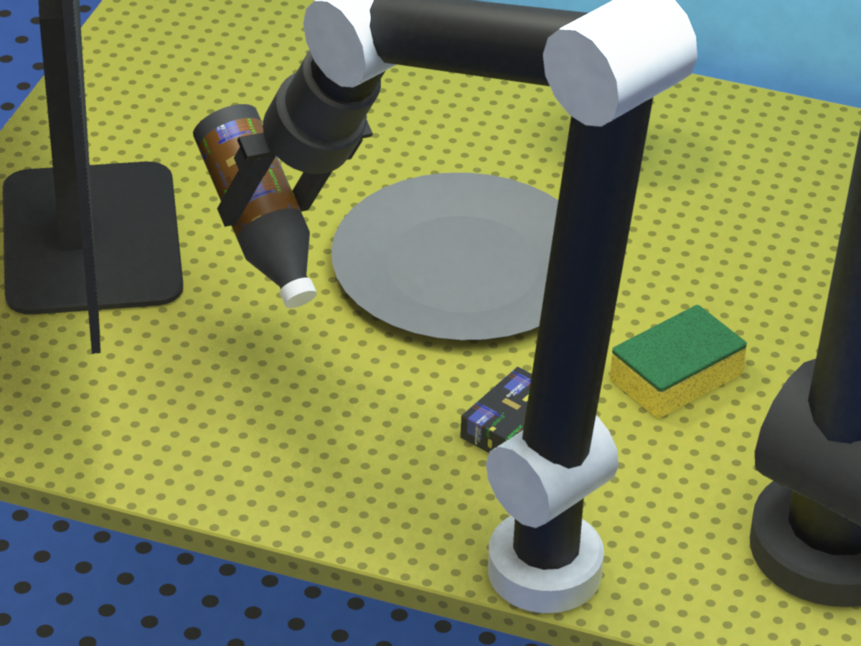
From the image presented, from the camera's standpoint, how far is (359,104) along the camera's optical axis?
2.13 m

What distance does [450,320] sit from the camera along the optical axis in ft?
8.12

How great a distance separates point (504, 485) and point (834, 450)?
0.893 ft

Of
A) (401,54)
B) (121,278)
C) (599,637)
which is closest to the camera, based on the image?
(401,54)

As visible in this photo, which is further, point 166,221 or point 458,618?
point 166,221

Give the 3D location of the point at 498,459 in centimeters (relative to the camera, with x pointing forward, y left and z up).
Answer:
(213.7, -5.5, -11.2)

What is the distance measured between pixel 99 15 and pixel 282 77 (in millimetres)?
234

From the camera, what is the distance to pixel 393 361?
2444 millimetres

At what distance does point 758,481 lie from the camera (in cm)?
233.2

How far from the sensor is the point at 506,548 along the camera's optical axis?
7.264ft

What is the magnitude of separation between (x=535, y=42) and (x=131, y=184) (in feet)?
2.73

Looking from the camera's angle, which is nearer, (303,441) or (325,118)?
(325,118)

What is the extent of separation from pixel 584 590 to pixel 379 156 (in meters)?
0.65

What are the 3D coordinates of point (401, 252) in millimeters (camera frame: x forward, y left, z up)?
(2560, 28, 69)

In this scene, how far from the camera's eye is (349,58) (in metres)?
2.06

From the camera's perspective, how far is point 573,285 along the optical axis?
1.98m

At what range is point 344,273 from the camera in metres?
2.52
